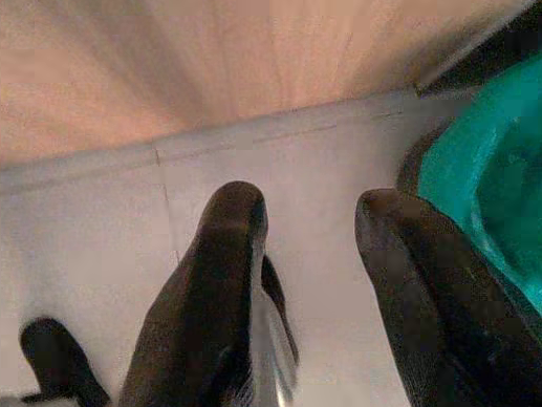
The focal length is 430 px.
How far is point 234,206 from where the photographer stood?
8.7cm

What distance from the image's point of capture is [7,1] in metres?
0.23

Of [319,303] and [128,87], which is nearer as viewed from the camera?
[128,87]

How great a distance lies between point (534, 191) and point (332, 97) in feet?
0.92

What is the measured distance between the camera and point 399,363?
0.08m

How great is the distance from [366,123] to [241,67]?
0.893 feet

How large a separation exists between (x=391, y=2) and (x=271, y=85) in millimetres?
182

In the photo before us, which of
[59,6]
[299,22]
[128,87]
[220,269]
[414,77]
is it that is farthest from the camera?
[414,77]

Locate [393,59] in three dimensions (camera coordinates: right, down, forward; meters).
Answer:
(0.141, -0.165, 0.475)

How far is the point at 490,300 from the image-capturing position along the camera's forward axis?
0.06 meters

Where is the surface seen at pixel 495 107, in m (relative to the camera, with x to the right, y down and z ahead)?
(0.205, -0.087, 0.378)

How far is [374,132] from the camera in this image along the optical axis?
2.049 feet

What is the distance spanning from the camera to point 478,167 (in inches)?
14.73

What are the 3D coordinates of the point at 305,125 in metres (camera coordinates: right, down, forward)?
(0.053, -0.117, 0.627)

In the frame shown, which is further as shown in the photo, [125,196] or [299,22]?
[125,196]

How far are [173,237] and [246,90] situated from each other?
0.849ft

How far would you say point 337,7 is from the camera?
0.33 metres

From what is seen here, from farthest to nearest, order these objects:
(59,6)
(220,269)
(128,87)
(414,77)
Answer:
(414,77), (128,87), (59,6), (220,269)

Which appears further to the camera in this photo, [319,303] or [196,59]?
[319,303]

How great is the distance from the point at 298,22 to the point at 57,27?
179mm

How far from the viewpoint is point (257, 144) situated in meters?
0.63

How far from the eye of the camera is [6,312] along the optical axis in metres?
0.63

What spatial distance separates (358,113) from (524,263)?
1.004 feet
